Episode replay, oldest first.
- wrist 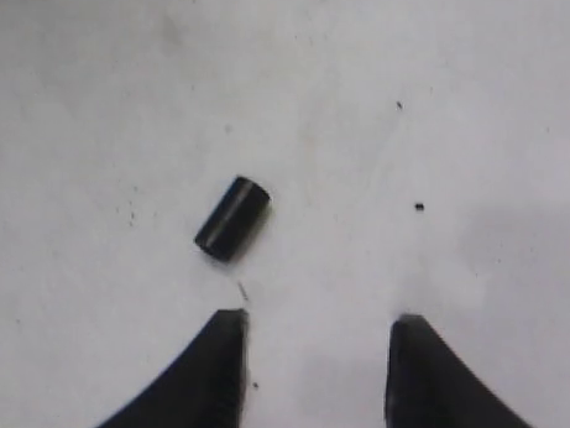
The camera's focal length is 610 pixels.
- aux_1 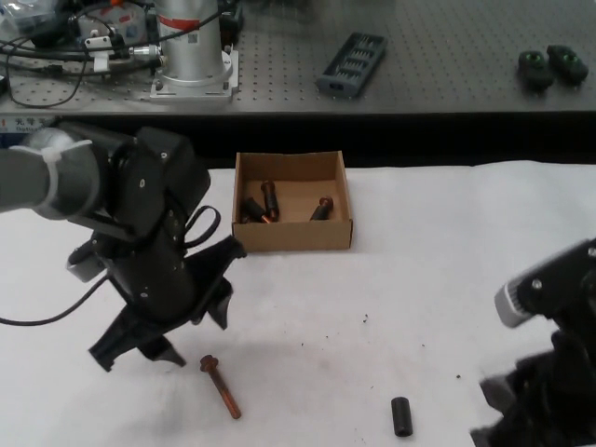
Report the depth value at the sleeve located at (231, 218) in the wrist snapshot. 26.2 cm
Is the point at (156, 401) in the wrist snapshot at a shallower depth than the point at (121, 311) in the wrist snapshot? Yep
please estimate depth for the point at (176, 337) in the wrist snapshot 25.7 cm
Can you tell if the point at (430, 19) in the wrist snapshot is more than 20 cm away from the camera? Yep
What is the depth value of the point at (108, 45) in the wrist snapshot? 28.9 cm
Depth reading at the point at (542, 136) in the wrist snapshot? 27.8 cm
